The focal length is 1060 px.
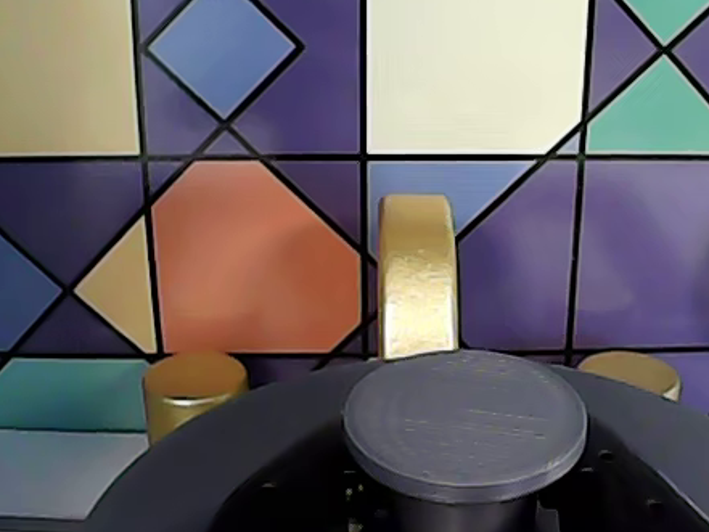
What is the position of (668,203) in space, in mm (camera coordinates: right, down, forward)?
(84, -17, 277)

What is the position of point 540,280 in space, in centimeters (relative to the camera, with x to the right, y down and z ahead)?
(5.1, 0.4, 28.5)

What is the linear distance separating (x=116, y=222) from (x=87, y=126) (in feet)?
0.087

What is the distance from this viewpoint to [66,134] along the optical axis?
0.267m

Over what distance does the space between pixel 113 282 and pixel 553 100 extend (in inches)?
4.93

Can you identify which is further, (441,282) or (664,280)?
(664,280)

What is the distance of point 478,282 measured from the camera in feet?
0.934

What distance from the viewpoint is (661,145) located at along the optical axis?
27.0 centimetres

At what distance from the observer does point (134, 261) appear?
0.922 feet

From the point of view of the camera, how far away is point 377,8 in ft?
0.830

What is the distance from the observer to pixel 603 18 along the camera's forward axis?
10.06 inches

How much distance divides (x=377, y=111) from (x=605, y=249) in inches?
2.90

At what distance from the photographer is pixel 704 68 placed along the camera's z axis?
0.262m

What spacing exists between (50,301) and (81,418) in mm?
38

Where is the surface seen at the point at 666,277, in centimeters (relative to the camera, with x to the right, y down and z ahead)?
(8.6, 0.3, 28.6)

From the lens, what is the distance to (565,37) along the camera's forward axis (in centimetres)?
25.7

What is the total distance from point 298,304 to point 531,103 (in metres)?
0.082

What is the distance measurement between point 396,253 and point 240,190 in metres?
0.076

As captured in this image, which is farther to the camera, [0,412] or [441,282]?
[0,412]

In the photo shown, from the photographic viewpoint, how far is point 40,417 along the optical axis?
0.999ft

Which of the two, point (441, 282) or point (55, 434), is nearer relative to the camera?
point (441, 282)
